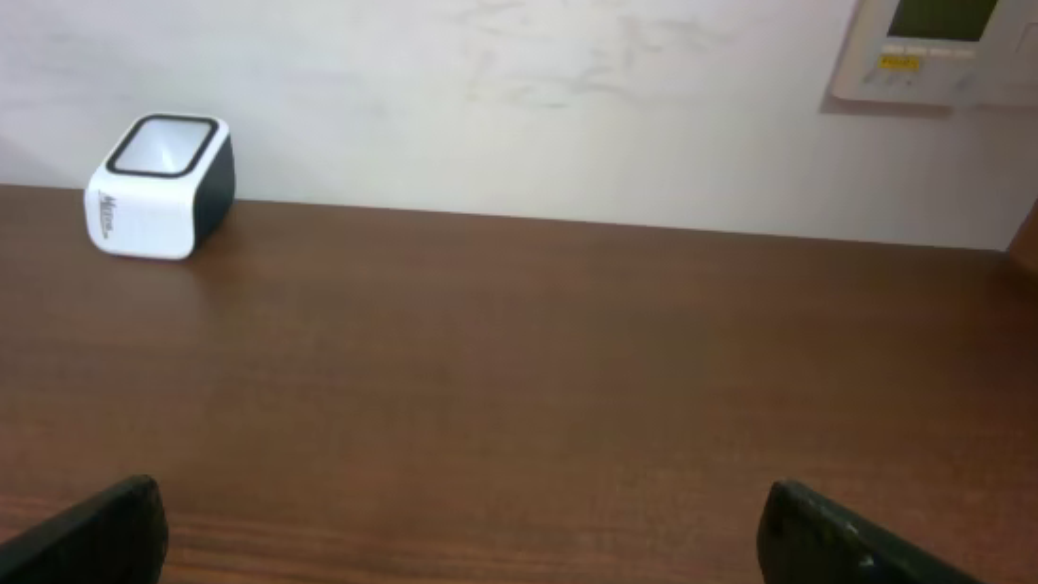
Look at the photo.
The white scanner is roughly 4.7 inches across.
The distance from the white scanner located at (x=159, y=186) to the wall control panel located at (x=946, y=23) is 26.9 inches.
